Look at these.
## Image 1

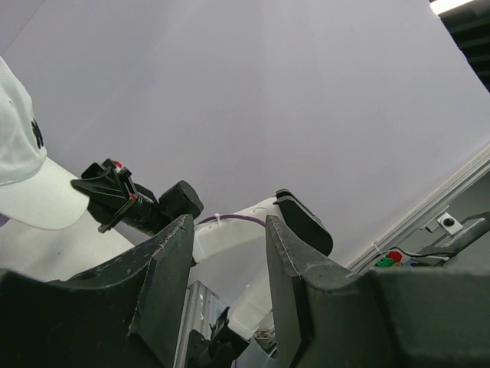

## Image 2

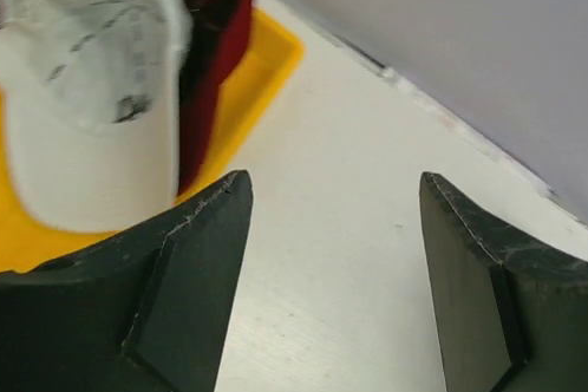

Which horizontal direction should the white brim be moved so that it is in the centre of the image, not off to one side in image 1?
right
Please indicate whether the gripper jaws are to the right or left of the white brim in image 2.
right
